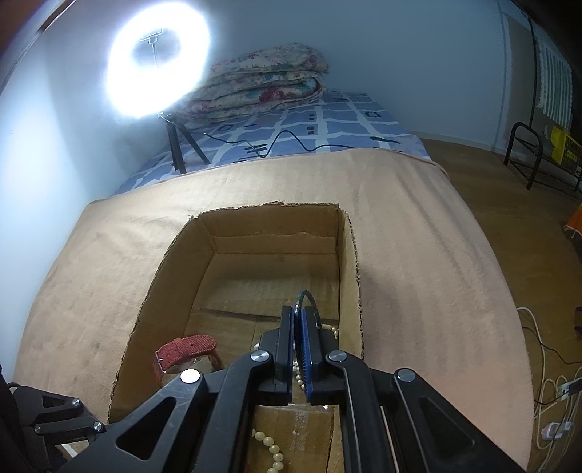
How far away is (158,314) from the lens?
17.6 cm

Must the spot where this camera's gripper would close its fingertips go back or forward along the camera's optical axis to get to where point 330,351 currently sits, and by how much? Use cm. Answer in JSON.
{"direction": "back", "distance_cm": 4.6}

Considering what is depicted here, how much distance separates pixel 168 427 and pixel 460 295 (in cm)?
25.9

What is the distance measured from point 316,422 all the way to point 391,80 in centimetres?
161.6

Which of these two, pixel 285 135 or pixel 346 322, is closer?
pixel 346 322

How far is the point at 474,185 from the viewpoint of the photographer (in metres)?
0.844

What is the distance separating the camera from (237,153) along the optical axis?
0.544 m

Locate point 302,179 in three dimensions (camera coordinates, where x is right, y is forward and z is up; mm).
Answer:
(18, 366, 125)

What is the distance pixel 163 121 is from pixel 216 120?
0.578 meters

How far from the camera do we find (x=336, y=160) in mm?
395

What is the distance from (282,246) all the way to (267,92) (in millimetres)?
897

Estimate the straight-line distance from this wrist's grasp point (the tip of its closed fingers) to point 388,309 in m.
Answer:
0.114

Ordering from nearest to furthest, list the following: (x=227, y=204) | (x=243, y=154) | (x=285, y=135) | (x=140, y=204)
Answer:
(x=227, y=204) → (x=140, y=204) → (x=243, y=154) → (x=285, y=135)

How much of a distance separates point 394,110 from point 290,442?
1652 mm

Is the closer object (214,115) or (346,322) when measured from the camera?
(346,322)

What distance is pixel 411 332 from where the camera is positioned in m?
0.175

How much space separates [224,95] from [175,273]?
3.191 ft

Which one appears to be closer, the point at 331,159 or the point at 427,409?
the point at 427,409

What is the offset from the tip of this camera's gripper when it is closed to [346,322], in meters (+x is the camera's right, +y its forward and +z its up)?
(0.040, 0.032, -0.016)

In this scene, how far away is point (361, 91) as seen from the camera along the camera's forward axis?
1.095 metres

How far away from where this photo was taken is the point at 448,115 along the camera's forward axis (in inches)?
41.94

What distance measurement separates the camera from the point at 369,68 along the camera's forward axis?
0.963m

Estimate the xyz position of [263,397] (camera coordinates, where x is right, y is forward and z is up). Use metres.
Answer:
(-0.010, 0.068, -0.052)

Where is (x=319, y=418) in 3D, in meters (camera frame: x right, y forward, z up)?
(0.021, 0.136, -0.126)

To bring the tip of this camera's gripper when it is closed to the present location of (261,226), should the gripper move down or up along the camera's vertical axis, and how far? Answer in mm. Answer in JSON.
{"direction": "up", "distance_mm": 65}

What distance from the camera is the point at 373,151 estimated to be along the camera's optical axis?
1.326 ft

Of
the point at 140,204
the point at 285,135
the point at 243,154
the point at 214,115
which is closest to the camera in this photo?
the point at 140,204
